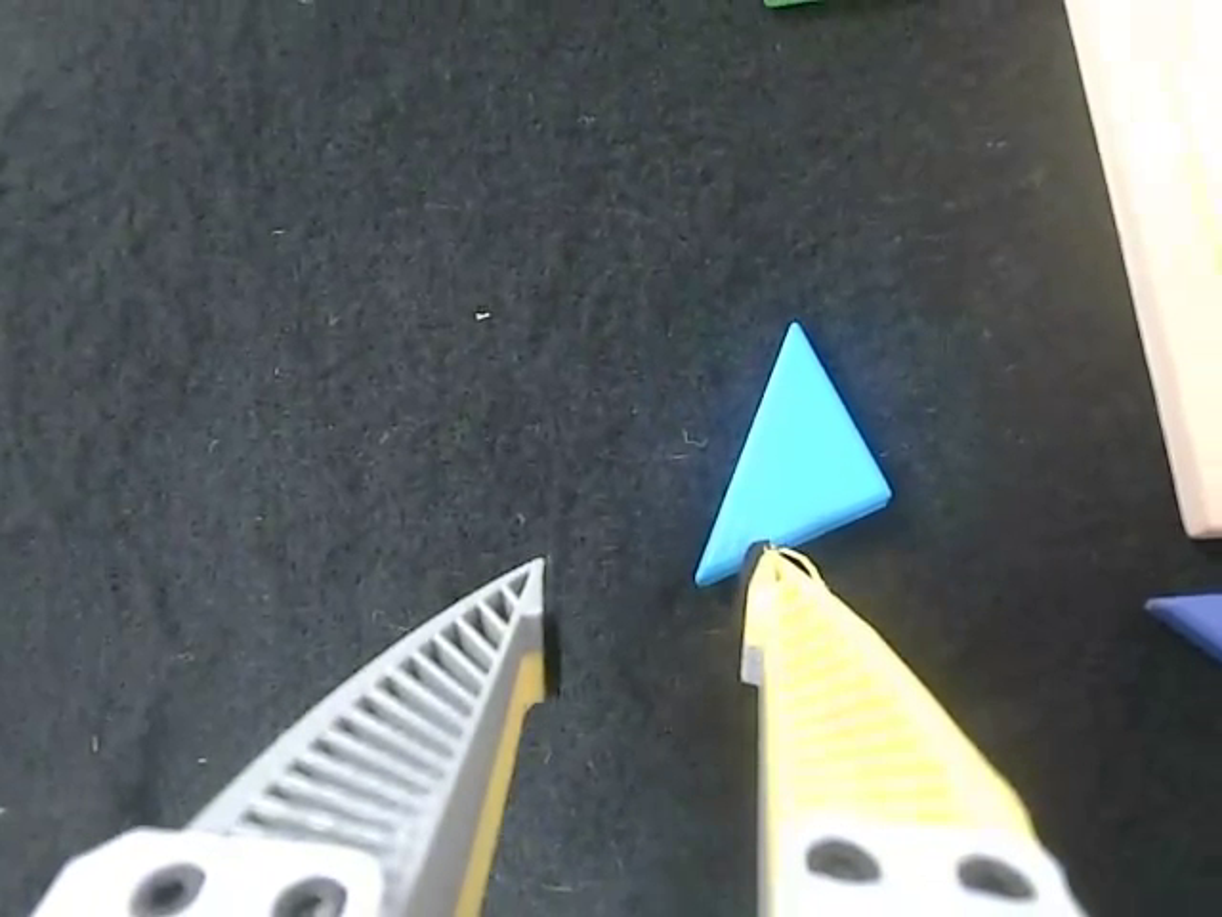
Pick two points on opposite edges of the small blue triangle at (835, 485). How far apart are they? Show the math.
Real span ~ 2.4 cm
Endpoints: (742, 451), (887, 505)
Span in the image = sqrt((887 - 742)**2 + (505 - 451)**2) = 155 px
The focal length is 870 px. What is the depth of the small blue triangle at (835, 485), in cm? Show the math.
Depth = focal length * real span / span in the image = 870 * 2.4 / 155 = 13.5 cm
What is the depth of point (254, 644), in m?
0.16
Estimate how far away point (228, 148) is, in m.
0.20
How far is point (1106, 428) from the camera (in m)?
0.14
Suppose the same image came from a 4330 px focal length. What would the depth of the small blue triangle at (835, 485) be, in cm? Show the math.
Depth = focal length * real span / span in the image = 4330 * 2.4 / 155 = 67.0 cm
